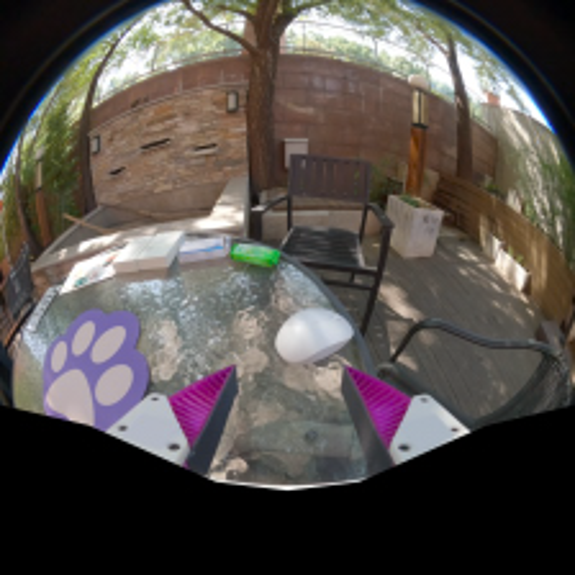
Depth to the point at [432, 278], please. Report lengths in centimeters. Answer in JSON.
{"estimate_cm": 170.6}
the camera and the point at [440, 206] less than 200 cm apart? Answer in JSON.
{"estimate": false}
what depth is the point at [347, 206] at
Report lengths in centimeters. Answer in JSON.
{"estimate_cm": 226.3}
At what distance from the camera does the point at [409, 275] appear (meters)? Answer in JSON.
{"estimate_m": 1.721}
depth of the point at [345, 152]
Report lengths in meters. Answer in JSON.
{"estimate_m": 2.891}
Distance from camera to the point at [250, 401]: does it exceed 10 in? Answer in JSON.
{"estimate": false}
